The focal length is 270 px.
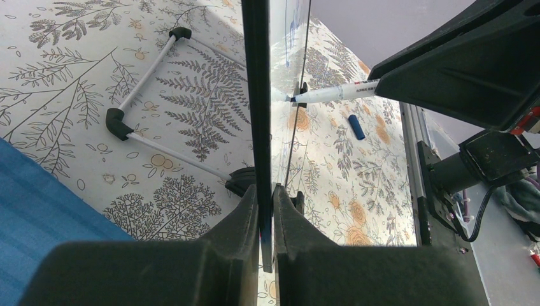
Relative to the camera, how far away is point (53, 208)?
5.64 inches

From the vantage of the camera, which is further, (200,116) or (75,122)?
(200,116)

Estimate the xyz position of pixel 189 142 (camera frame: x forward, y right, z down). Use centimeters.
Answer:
(23.6, -7.1, -1.2)

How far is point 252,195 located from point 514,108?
6.53 inches

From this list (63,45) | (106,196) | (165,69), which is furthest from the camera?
(165,69)

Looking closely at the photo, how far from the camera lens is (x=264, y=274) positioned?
0.687 ft

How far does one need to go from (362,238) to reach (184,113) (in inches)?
9.10

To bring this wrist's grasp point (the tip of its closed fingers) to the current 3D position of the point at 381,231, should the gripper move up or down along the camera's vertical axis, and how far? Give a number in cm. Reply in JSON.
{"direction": "down", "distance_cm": 7.4}

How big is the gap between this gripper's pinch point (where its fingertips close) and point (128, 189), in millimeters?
101

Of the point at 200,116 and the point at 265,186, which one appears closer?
the point at 265,186

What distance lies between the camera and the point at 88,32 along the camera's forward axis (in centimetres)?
23.2

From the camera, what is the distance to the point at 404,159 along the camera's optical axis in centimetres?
50.3

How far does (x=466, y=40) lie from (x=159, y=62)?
0.244 meters

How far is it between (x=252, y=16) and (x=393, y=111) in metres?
0.610

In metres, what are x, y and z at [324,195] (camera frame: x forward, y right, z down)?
(0.307, 0.059, 0.044)

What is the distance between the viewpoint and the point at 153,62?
10.18 inches

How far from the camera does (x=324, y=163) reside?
0.341m

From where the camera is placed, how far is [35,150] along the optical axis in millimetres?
164

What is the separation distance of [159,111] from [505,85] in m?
0.245

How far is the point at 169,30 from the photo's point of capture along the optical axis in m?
0.296

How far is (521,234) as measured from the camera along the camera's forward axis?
70.2cm

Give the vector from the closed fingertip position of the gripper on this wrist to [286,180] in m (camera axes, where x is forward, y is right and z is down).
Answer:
(0.133, 0.017, 0.007)

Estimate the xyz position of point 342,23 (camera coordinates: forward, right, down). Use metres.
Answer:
(0.677, 0.176, -0.328)

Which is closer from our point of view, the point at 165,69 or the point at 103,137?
the point at 103,137

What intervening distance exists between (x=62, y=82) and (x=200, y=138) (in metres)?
0.108

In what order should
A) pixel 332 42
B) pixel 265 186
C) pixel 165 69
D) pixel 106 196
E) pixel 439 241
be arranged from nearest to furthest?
pixel 265 186, pixel 106 196, pixel 165 69, pixel 439 241, pixel 332 42

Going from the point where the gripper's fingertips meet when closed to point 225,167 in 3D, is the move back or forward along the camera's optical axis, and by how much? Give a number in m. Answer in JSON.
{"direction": "forward", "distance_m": 0.095}
